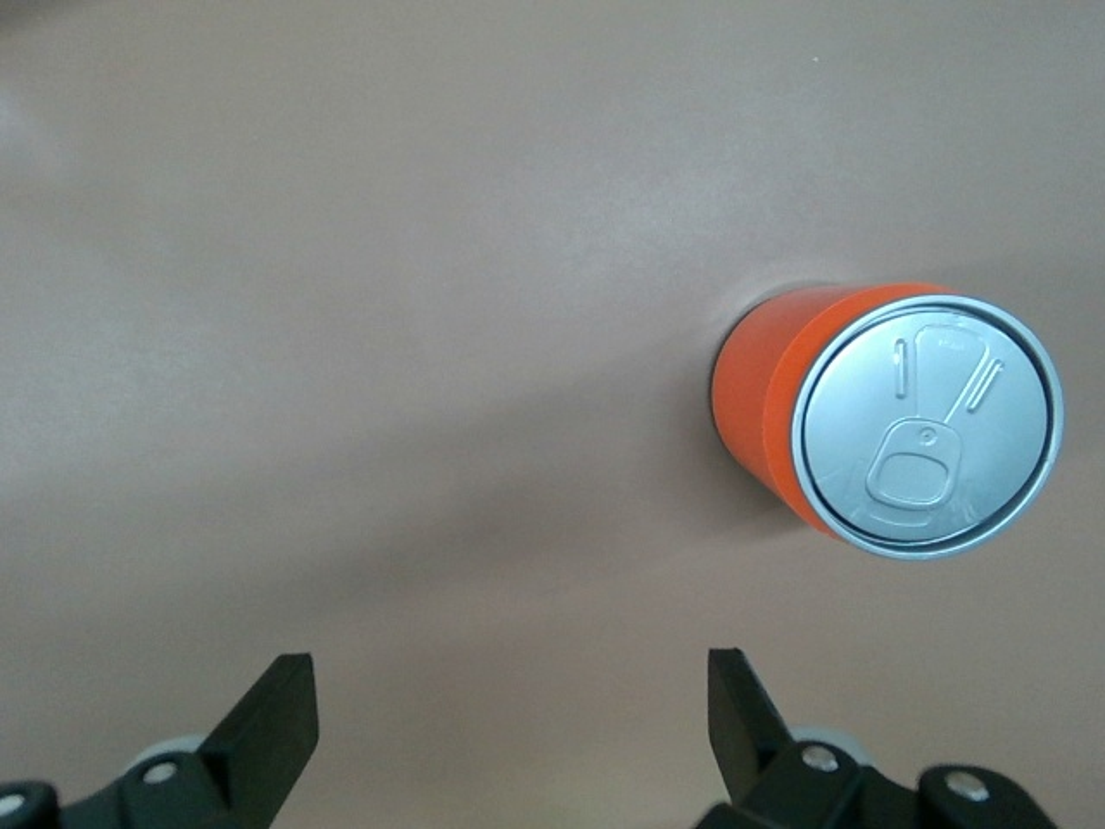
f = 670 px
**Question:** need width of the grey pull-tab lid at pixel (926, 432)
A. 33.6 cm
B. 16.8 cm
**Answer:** B

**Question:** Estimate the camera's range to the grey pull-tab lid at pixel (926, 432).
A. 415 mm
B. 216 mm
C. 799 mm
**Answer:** A

